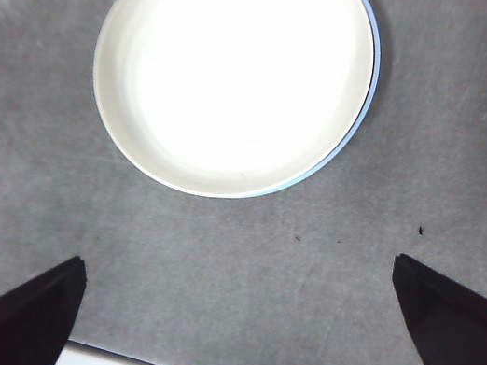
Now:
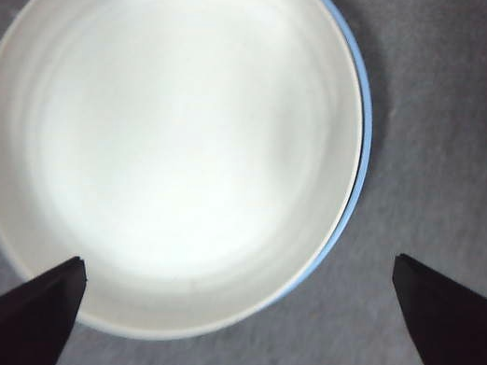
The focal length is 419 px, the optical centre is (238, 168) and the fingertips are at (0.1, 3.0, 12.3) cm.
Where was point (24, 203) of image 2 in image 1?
[121, 111]
